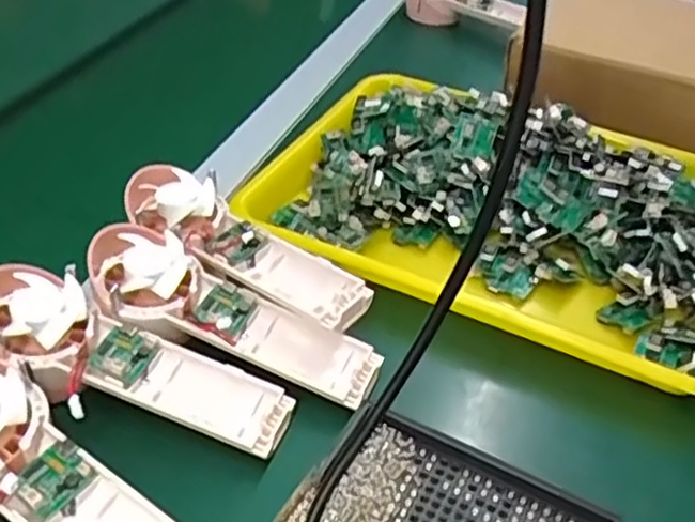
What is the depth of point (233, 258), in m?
0.44
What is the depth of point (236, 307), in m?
0.40
